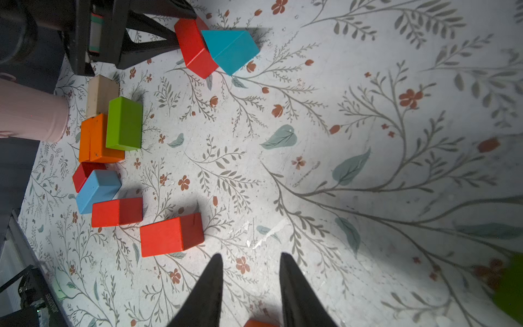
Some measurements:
<question>Find the distance between the red rectangular wooden brick at (171, 235) and the camera.</question>
<answer>17.3 cm</answer>
<question>How far must I push the gripper forward so the fingertips line up with the orange block at (84, 154)?</question>
<answer>17.3 cm</answer>
<question>How far across, left or right, is the orange block at (84, 154) from the jaws?</question>
<answer>24.3 cm to the left</answer>
